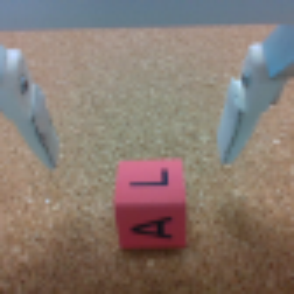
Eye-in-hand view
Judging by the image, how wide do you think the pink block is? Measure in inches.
1.3
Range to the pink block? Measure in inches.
7.0
